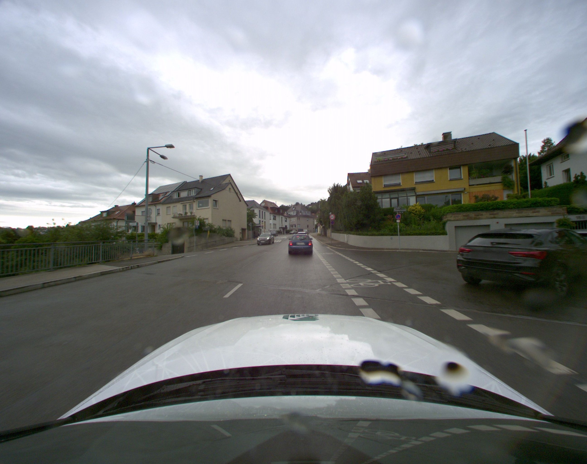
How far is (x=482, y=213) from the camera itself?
57.0 feet

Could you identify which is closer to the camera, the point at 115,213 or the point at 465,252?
the point at 465,252

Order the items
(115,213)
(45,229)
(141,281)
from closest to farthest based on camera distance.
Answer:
(141,281), (45,229), (115,213)

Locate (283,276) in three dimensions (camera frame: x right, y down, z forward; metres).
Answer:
(-0.50, 1.59, 7.84)

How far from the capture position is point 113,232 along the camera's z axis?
47.9 feet

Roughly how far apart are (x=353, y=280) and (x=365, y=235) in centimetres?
1531

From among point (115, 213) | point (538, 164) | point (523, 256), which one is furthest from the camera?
point (115, 213)

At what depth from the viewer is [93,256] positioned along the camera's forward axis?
14.2 metres

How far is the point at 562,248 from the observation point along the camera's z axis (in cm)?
502

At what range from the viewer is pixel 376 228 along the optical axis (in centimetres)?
2211

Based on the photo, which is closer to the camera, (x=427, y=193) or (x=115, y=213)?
(x=427, y=193)

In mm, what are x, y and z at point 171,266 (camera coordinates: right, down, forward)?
(-6593, 1827, 11508)

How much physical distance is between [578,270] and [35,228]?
28.4 m

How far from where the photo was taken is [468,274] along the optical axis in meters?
5.82

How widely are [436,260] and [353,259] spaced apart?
4.01m

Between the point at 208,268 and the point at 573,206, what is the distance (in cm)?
2412

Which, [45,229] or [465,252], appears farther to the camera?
[45,229]

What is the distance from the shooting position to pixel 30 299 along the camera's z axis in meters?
5.76

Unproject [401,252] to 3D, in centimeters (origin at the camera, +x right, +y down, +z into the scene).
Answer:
(764, 161, 1616)

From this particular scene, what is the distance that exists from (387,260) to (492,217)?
39.6ft

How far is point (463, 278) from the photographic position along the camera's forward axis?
20.7 feet

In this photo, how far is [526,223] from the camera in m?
16.5

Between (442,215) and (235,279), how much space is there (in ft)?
70.7
